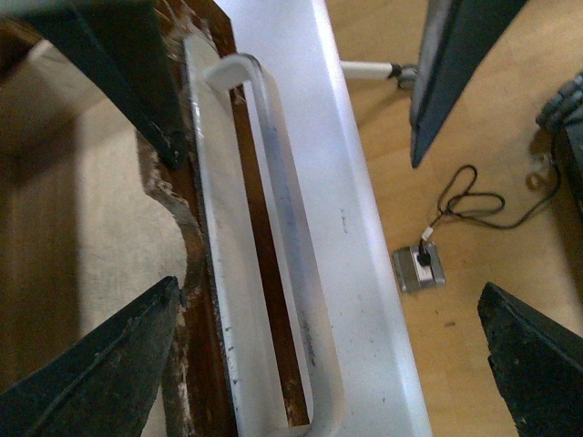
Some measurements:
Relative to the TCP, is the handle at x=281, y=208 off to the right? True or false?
False

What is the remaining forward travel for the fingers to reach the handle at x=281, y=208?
0.045 m

